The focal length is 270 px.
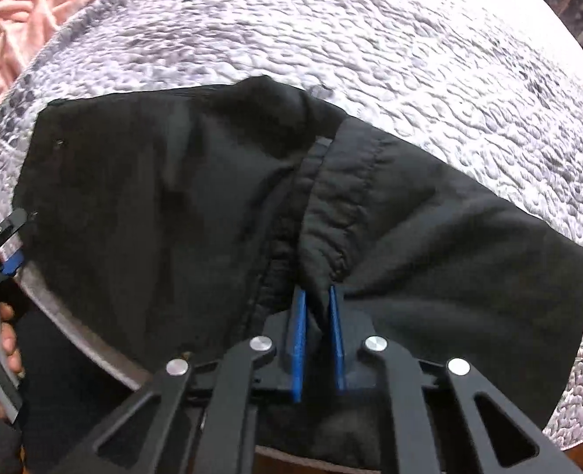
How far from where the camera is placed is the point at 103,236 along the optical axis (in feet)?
0.542

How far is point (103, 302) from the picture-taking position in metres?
0.162

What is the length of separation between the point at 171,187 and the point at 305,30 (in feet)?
0.788

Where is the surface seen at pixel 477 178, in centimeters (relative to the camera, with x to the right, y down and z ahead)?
(16.4, -5.1, 19.3)

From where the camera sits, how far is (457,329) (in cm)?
12.8

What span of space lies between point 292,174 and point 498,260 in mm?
147

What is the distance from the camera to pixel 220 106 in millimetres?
174

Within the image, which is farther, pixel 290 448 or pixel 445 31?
pixel 445 31

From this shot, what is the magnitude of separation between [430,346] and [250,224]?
0.125m

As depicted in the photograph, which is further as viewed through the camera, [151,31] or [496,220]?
[151,31]

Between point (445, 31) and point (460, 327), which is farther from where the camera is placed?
point (445, 31)

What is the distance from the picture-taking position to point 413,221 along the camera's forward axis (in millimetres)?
148

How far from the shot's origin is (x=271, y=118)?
170 millimetres

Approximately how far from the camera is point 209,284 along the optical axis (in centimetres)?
15.4

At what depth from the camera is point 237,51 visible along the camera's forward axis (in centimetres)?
24.1

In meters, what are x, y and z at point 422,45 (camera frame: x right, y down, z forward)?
(0.153, -0.232, 0.236)

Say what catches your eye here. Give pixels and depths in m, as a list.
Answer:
- gathered waistband (337,220): 0.150 m
- pants (183,211): 0.160 m

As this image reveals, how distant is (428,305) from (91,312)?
0.235m
